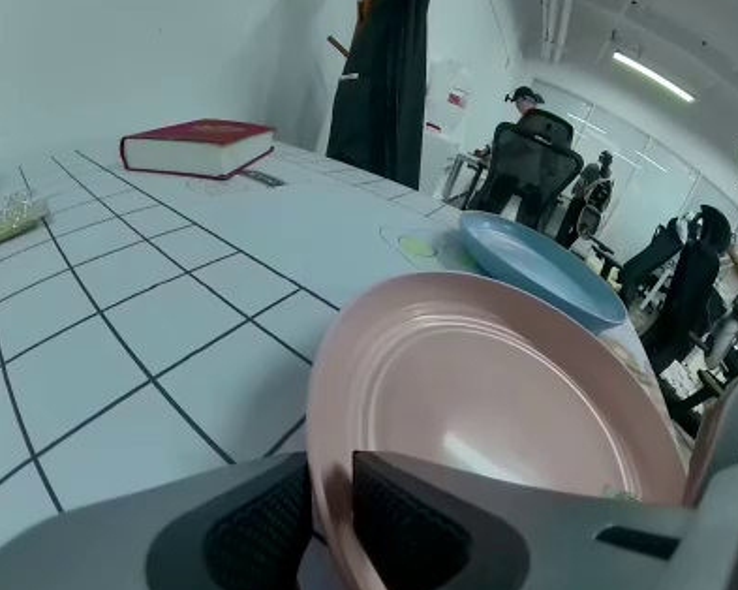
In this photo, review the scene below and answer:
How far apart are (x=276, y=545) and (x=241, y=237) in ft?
0.757

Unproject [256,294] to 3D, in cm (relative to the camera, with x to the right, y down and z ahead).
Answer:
(-7.6, -0.1, 18.2)

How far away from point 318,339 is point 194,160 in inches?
13.00

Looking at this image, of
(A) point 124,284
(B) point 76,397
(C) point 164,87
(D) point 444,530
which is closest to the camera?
(D) point 444,530

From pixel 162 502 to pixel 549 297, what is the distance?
11.78 inches

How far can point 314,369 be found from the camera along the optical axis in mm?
116

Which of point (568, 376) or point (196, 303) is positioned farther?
point (568, 376)

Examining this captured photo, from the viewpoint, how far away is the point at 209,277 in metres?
0.182

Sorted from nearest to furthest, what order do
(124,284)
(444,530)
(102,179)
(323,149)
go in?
(444,530)
(124,284)
(102,179)
(323,149)

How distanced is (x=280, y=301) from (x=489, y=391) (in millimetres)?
149

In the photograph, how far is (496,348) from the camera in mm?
195

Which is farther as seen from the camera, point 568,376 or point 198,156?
point 198,156

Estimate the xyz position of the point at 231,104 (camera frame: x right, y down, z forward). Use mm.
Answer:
(-364, -541, 658)

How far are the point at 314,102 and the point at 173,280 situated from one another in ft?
3.376

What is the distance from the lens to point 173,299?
15.4cm

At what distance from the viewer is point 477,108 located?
251.1cm

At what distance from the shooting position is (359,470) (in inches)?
3.65

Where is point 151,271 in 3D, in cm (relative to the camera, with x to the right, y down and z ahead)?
(-15.3, -1.9, 16.7)

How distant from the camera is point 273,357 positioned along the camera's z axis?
0.145 meters

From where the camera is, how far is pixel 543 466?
0.146 meters

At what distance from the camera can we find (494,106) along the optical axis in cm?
292.7

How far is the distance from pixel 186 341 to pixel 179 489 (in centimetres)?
9.4
